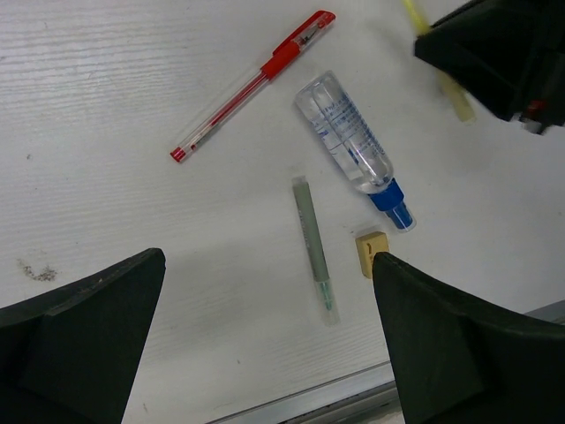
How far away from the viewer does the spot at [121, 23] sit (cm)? 20.9 cm
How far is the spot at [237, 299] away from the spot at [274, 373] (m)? 0.069 m
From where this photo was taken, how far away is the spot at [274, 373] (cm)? 27.0 cm
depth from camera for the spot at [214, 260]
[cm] 24.4 cm
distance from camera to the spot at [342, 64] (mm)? 252 mm
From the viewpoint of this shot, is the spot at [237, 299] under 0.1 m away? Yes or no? no
